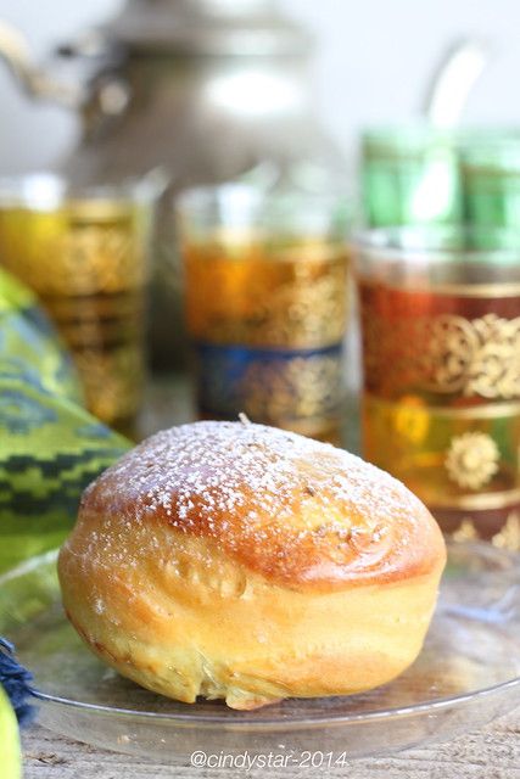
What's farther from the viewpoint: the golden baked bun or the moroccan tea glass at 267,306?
The moroccan tea glass.
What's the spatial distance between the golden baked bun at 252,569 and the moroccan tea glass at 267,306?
230 millimeters.
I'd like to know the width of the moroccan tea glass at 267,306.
53 millimeters.
